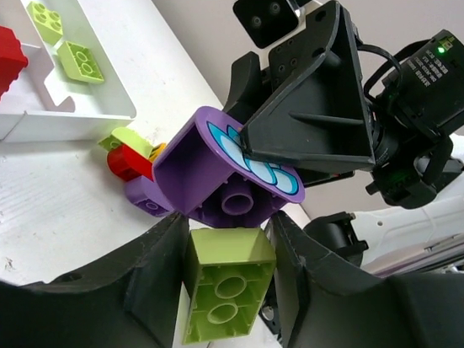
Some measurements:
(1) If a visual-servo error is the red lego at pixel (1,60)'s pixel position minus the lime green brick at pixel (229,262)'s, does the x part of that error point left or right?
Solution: Left.
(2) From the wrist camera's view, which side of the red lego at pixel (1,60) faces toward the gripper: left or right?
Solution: Right.
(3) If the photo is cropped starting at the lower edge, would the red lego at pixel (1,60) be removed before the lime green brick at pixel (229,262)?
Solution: No.
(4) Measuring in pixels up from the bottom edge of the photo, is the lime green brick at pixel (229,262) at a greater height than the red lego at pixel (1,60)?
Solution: No.
